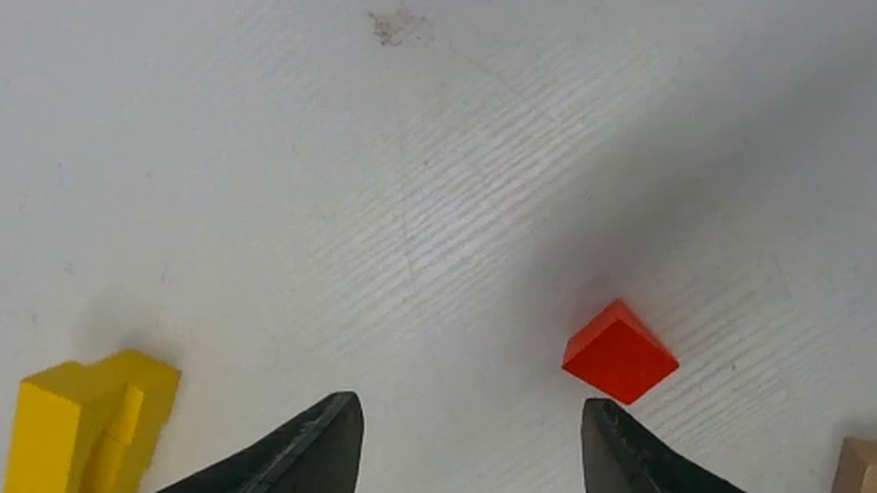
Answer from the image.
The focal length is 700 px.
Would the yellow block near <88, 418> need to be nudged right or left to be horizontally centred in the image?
Right

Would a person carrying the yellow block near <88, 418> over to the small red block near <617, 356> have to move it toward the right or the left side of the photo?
Right

